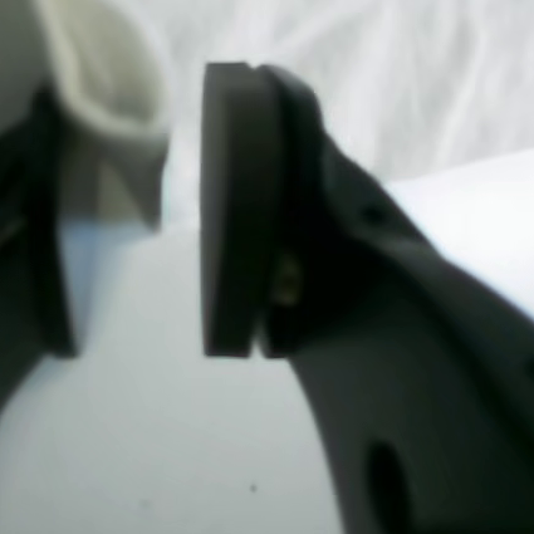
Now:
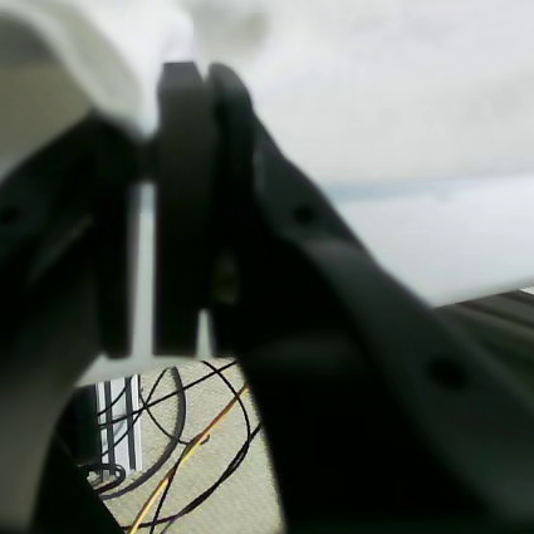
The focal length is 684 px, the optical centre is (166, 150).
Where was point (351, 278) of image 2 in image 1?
on the gripper
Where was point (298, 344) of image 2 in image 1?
on the gripper
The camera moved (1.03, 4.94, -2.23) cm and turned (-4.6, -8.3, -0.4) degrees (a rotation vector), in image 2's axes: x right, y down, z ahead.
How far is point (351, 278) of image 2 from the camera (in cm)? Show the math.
In image 1: it moves with the camera, so can't triangulate
Depth ≈ 7.6 cm
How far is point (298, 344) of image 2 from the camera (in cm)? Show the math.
In image 1: it moves with the camera, so can't triangulate
Depth ≈ 8.1 cm
